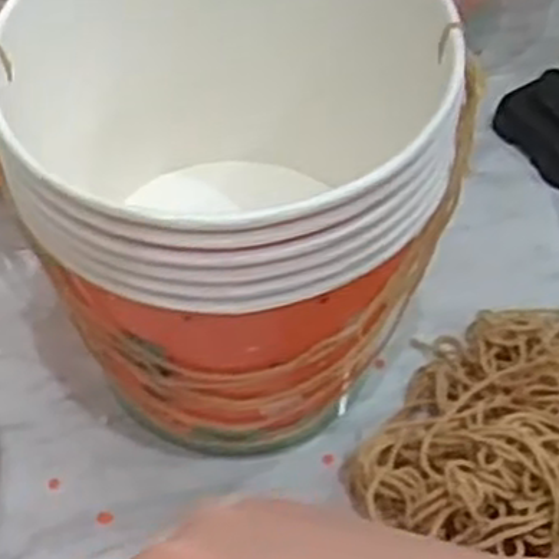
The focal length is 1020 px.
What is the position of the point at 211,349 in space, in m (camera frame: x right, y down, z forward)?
(-0.025, 0.026, 0.371)

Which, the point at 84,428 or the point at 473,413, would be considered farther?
the point at 84,428

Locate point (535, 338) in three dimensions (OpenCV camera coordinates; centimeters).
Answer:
(10.7, 2.4, 44.5)

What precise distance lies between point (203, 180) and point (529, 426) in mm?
182

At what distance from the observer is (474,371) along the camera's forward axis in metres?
0.45

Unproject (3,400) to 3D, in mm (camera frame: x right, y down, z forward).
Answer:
(-127, 56, 461)

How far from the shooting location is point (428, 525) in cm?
38.5

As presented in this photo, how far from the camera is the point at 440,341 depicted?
48.6 cm

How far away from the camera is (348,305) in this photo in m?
0.37

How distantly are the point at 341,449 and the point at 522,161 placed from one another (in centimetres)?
19.7

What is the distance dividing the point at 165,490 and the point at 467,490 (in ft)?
0.44

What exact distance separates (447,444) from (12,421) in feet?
0.63

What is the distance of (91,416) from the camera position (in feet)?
1.50

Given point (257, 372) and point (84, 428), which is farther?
point (84, 428)

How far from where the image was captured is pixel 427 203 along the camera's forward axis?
35.5 centimetres

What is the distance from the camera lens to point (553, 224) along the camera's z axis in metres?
0.53

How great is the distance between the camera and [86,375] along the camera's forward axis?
0.47 metres

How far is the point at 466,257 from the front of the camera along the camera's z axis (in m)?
0.51

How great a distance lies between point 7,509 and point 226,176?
181mm

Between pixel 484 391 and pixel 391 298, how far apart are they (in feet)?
0.22
